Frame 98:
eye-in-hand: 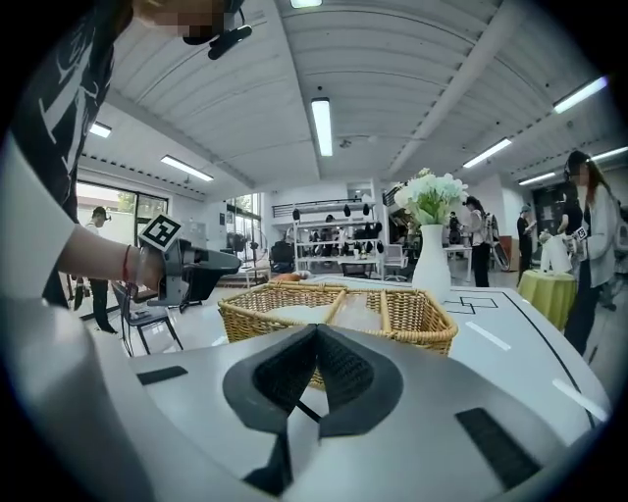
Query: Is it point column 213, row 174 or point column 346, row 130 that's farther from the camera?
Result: Point column 213, row 174.
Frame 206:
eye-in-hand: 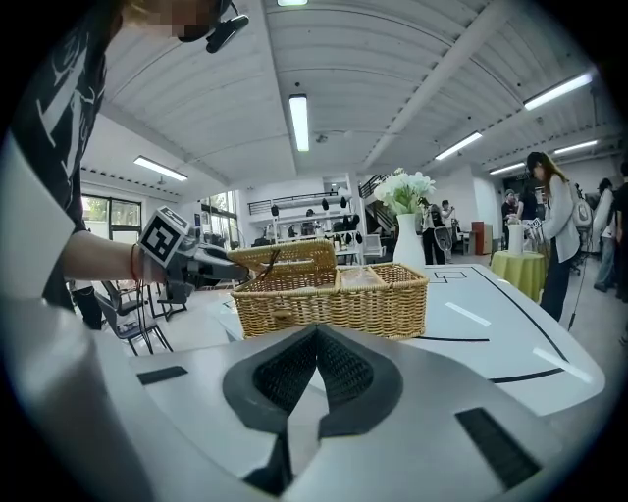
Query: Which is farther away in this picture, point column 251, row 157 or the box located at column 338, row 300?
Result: Point column 251, row 157.
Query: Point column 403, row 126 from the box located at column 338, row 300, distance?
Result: 3.16 m.
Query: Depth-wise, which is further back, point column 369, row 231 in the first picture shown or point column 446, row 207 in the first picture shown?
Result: Point column 369, row 231 in the first picture shown.
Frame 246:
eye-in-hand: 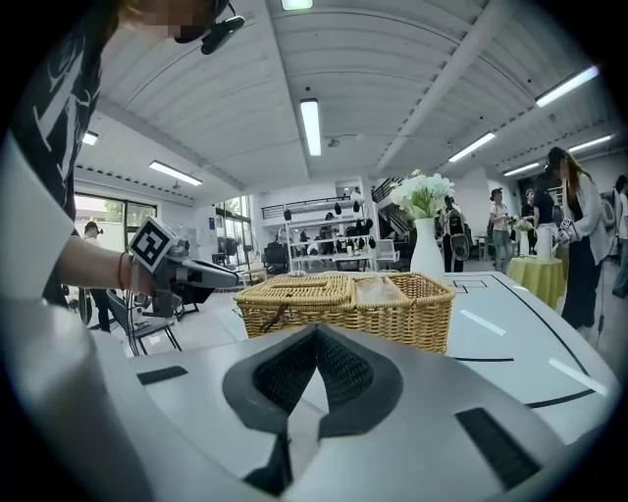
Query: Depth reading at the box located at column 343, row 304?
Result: 0.17 m.
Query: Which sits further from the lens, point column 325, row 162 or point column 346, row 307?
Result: Point column 325, row 162.
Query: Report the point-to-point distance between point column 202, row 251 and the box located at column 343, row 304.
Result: 5.17 m.
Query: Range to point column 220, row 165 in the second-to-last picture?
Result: 2.67 m.
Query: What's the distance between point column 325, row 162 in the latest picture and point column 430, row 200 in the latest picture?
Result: 3.54 m.
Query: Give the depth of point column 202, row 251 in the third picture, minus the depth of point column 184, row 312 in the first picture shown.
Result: 1.97 m.
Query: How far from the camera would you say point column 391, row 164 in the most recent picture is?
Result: 3.31 m.
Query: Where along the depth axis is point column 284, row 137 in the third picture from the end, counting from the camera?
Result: 2.16 m.
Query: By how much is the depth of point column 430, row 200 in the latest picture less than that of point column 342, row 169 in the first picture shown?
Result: 3.15 m.
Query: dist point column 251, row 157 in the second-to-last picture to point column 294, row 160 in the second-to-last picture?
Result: 1.00 m.
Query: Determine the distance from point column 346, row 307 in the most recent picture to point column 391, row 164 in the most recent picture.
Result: 4.42 m.
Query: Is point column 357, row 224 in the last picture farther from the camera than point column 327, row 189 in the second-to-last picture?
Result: No.
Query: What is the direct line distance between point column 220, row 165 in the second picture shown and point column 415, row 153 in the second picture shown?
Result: 4.76 m.
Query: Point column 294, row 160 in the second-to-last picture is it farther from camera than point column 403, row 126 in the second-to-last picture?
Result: Yes.
